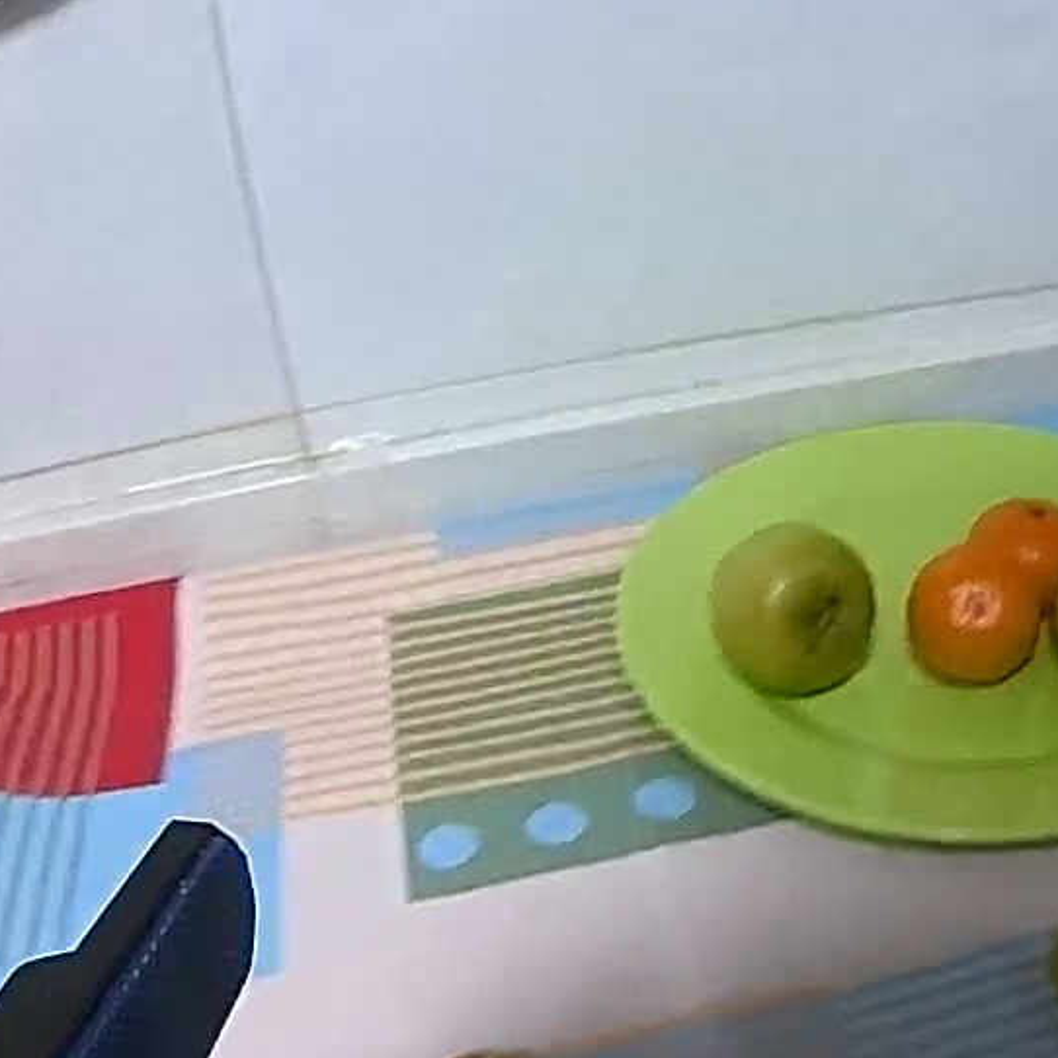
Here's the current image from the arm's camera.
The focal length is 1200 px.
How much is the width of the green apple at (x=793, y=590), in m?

Probably around 0.047 m.

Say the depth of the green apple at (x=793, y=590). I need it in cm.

Looks like 33.9 cm.

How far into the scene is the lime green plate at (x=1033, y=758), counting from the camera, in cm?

Somewhere near 32.3 cm.

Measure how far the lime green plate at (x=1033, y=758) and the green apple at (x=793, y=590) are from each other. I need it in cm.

Somewhere around 8.4 cm.

